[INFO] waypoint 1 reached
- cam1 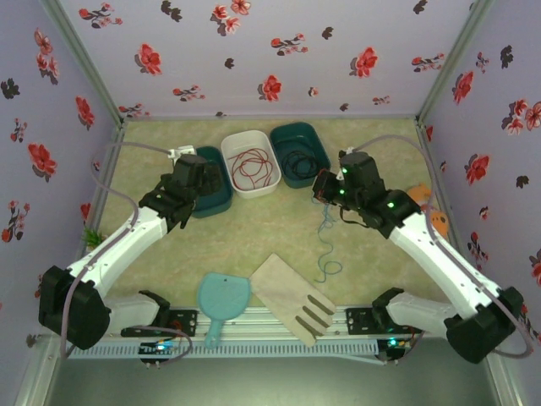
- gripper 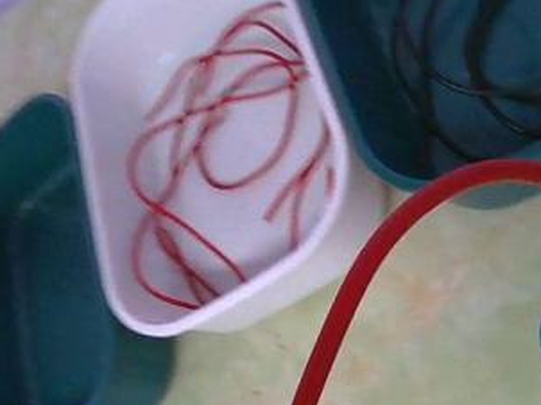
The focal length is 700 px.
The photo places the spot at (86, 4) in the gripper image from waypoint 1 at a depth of 0.612 meters.
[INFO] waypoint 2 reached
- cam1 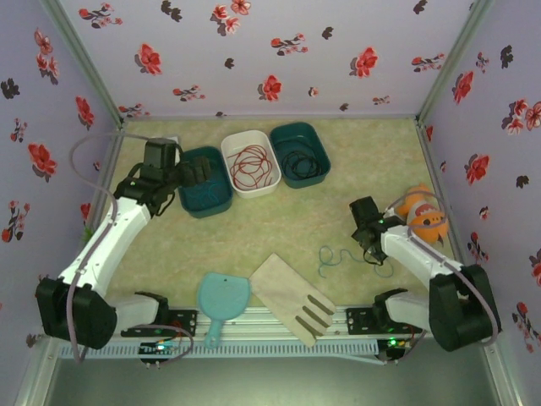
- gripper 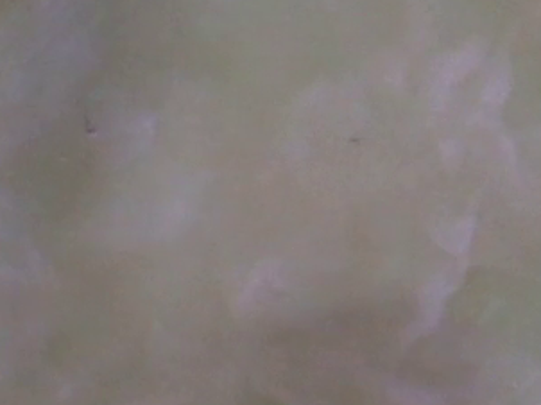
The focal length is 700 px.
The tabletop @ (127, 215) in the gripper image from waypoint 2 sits 0.118 meters from the camera.
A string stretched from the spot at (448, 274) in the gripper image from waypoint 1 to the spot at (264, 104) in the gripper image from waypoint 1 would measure 0.168 meters.
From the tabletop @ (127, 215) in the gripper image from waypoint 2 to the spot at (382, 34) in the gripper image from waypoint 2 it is 0.052 meters.
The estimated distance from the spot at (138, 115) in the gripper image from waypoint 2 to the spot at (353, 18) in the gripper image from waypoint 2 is 0.040 meters.
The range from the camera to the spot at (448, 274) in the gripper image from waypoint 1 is 0.343 meters.
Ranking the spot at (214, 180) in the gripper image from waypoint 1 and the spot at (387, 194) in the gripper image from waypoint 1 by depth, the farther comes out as the spot at (214, 180) in the gripper image from waypoint 1.
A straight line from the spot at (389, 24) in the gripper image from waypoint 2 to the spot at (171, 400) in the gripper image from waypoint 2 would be 0.073 meters long.
